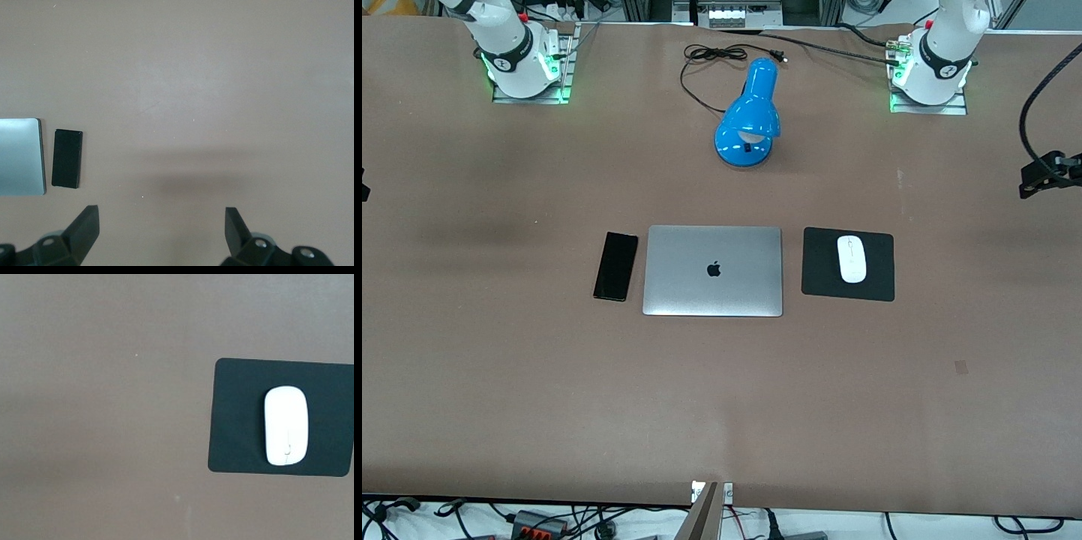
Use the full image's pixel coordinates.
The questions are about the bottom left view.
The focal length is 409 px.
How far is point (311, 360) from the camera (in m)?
0.553
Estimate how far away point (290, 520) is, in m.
0.604
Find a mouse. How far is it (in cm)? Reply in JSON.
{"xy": [286, 426], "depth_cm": 55.1}
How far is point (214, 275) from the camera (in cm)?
52.7
